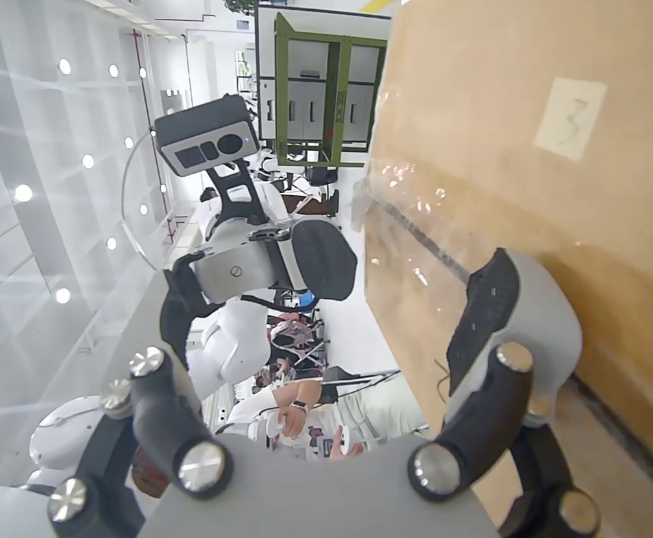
depth order the spot at pixel x=165, y=239 vs the spot at pixel x=16, y=375 - farther:
the spot at pixel x=165, y=239
camera proximity the spot at pixel x=522, y=109 vs the spot at pixel x=479, y=111:
the spot at pixel x=522, y=109
the spot at pixel x=159, y=210 camera distance:
20 ft
depth reading for the spot at pixel x=190, y=73:
18 ft
the spot at pixel x=16, y=375 distance from the spot at pixel x=190, y=73:
18 ft
